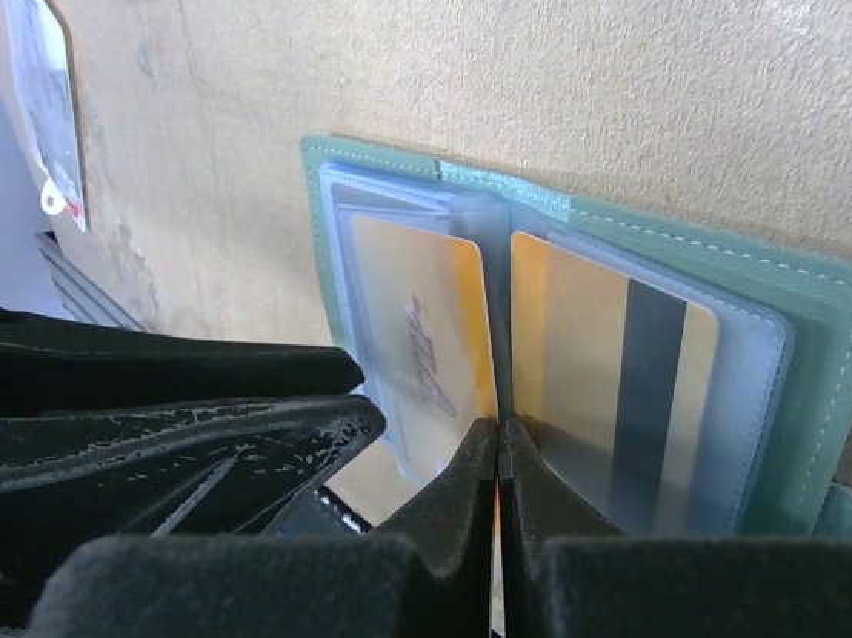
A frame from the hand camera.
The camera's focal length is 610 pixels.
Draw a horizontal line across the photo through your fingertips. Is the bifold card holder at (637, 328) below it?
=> No.
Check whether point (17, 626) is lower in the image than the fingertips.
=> Yes.
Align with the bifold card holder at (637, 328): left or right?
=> Right.
